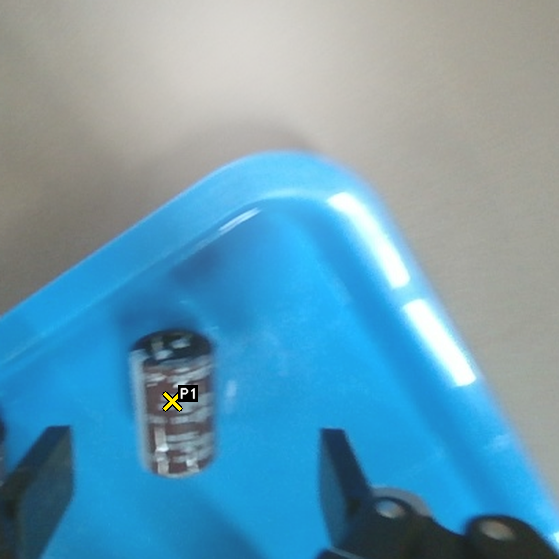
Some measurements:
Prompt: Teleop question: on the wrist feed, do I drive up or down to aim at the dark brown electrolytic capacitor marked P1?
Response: Up.

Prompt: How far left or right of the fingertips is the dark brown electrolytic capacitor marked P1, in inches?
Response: 0.4 in to the left.

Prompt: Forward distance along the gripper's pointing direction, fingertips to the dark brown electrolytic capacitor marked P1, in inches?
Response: 0.9 in.

